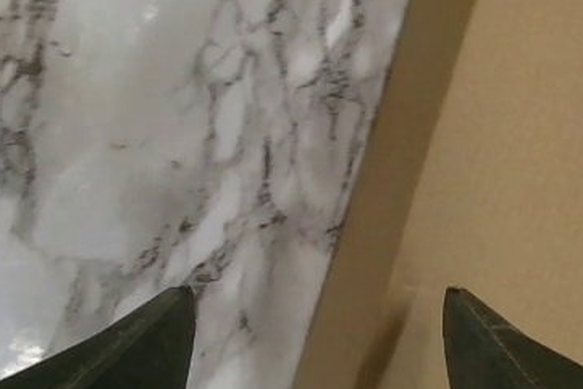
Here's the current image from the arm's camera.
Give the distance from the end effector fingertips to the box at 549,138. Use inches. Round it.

Close to 3 in.

